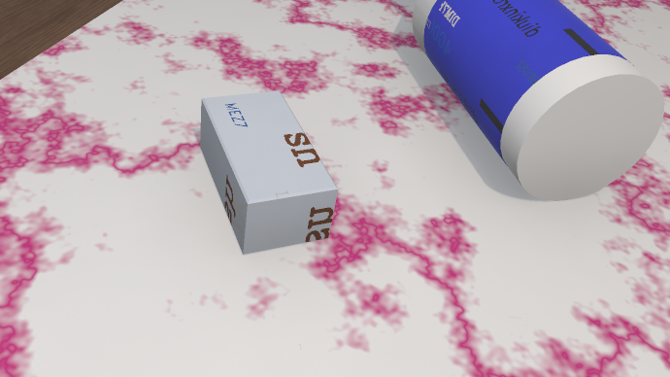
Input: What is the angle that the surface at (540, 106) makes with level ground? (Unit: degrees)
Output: ~59°
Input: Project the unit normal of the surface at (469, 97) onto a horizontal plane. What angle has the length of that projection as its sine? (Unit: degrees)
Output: ~75°
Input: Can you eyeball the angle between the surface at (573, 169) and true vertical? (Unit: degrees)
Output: ~0°
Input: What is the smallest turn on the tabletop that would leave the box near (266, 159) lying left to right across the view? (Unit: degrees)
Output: ~67°
